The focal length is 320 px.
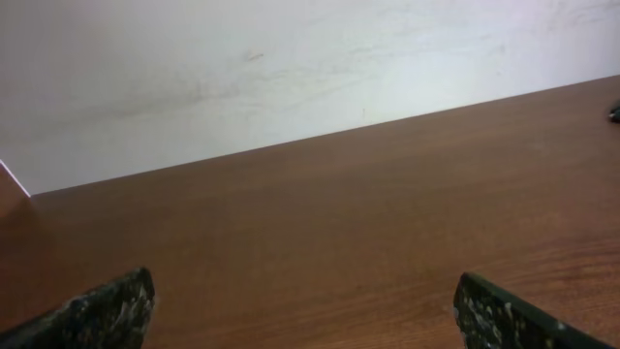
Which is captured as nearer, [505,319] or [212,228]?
[505,319]

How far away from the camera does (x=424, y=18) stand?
1.756 feet

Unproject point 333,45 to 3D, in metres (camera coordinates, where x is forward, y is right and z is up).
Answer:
(0.546, 0.040, 0.226)

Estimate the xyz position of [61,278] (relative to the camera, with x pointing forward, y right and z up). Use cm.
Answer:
(39.2, -31.4, -13.1)

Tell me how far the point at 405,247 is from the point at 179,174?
1.452ft

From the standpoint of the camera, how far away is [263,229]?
1.324 ft

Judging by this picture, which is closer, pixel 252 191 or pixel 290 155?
pixel 252 191

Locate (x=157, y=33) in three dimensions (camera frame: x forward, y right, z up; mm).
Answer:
(515, -253, 233)

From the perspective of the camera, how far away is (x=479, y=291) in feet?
0.277

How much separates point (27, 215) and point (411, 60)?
0.751 meters

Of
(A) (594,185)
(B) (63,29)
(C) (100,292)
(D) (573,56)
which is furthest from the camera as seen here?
(D) (573,56)

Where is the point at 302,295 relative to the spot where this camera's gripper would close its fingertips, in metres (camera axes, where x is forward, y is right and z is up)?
(0.208, -0.007, -0.082)

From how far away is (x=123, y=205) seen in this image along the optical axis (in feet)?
1.747

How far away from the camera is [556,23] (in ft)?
1.825

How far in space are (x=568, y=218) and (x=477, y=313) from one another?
32.6 centimetres

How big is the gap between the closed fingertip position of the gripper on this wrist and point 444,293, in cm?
22.9

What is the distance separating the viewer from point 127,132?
59.3cm

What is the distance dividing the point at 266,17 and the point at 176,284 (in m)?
0.423

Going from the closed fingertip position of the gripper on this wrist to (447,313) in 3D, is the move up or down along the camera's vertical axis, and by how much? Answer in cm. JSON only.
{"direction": "down", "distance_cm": 8.2}

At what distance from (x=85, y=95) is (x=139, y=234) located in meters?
0.295

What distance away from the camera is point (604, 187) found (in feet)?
1.156

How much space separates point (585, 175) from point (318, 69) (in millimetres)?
416

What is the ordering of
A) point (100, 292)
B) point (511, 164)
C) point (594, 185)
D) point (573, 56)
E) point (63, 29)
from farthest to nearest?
1. point (573, 56)
2. point (63, 29)
3. point (511, 164)
4. point (594, 185)
5. point (100, 292)

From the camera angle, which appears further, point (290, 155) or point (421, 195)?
point (290, 155)

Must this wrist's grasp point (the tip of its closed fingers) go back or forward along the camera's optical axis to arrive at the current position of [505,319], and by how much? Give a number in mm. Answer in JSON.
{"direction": "back", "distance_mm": 21}

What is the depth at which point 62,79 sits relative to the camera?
0.538 meters

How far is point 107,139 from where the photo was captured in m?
0.597
